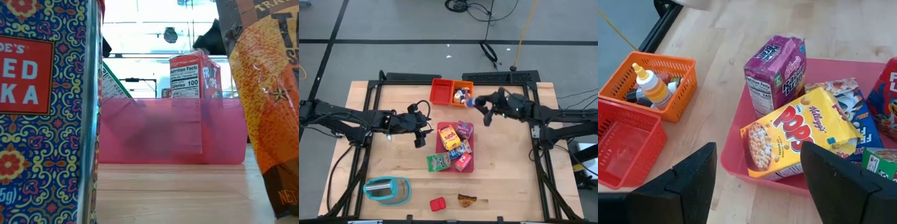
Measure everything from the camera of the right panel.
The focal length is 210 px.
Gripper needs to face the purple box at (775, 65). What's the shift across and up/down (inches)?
right: 1.2, up: 1.0
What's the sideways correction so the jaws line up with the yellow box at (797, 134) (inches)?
right: 2.2
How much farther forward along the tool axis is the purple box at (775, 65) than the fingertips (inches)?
5.3
